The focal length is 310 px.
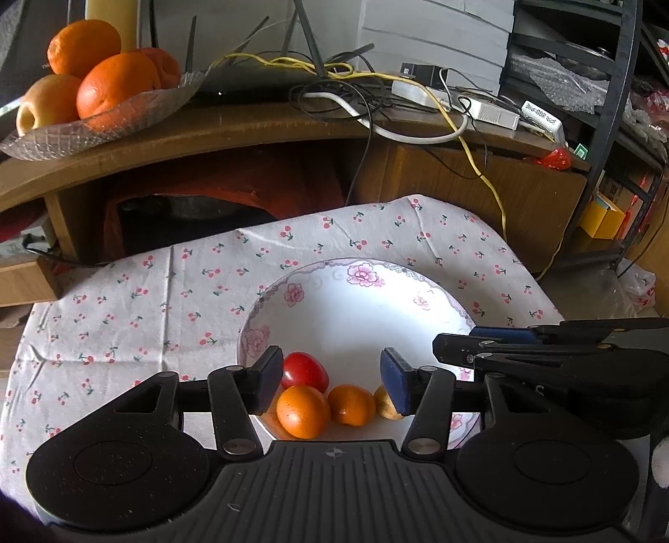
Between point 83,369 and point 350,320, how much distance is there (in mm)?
246

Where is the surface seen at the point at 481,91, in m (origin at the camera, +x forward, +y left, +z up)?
(0.527, -0.320, 0.411)

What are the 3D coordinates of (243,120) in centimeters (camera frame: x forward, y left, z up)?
(26.7, 8.8, 15.7)

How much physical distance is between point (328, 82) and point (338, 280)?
28.2cm

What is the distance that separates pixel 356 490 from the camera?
48mm

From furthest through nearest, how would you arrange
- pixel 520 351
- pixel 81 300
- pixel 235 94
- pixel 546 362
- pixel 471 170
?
1. pixel 471 170
2. pixel 235 94
3. pixel 81 300
4. pixel 520 351
5. pixel 546 362

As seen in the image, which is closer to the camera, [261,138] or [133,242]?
[261,138]

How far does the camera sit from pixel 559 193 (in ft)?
1.468

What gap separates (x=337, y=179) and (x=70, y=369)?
45.7 centimetres

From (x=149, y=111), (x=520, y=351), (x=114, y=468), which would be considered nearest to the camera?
(x=114, y=468)

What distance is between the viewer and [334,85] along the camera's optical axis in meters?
0.356

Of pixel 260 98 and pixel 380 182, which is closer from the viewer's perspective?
pixel 260 98

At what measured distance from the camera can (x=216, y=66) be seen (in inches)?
15.43

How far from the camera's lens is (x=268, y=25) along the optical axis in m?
0.452

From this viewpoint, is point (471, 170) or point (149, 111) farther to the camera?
point (471, 170)

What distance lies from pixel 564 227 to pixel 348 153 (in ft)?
1.534

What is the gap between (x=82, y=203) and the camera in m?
0.278

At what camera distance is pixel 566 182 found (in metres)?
0.435

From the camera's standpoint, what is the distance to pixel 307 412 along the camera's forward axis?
0.168 meters

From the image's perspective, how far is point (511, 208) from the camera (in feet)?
1.425

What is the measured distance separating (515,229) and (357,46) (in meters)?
0.475

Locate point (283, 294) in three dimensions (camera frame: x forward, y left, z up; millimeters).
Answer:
(253, 41, -10)

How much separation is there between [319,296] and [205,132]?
0.183 m
